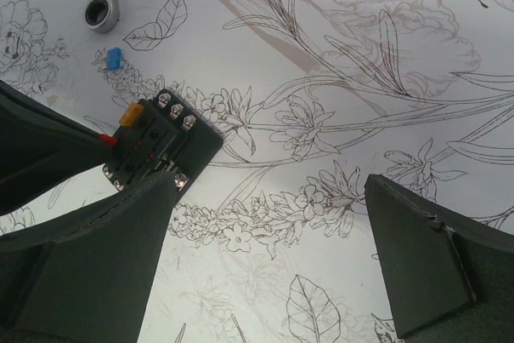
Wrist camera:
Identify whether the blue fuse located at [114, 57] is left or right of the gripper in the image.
The answer is left.
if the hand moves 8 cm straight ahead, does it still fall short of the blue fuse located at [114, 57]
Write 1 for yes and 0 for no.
1
